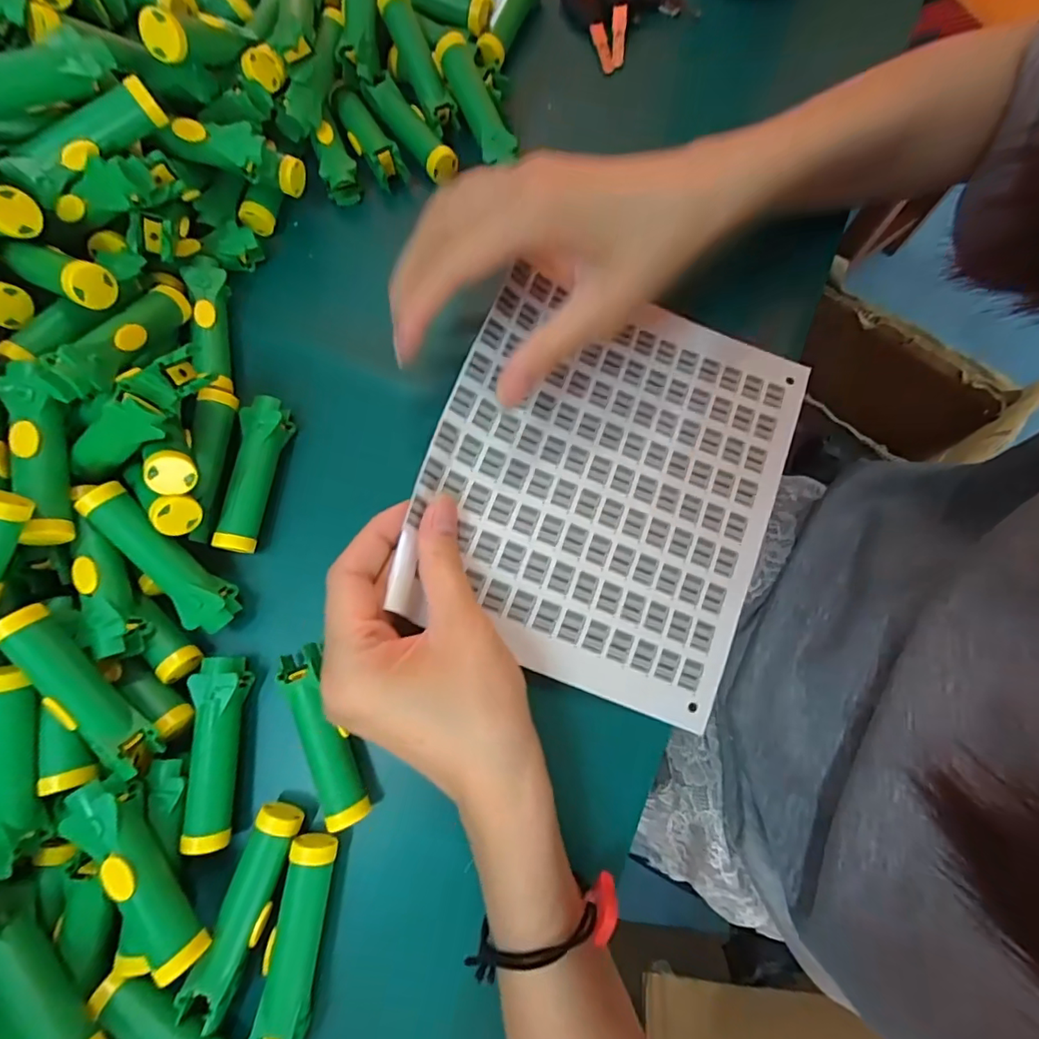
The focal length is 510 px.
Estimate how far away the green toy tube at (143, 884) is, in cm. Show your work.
Opposite edges: (79, 788), (189, 968)
Actual size ≈ 8.5 cm
Size in pixels = √((189 − 79)² + (968 − 788)²) = 211 px
Depth = focal length × actual size ÷ size in pixels = 510 × 8.5 ÷ 211 = 20.5 cm
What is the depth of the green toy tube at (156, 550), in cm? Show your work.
Opposite edges: (86, 485), (226, 625)
Actual size ≈ 9.3 cm
Size in pixels = √((226 − 86)² + (625 − 485)²) = 198 px
Depth = focal length × actual size ÷ size in pixels = 510 × 9.3 ÷ 198 = 24.0 cm
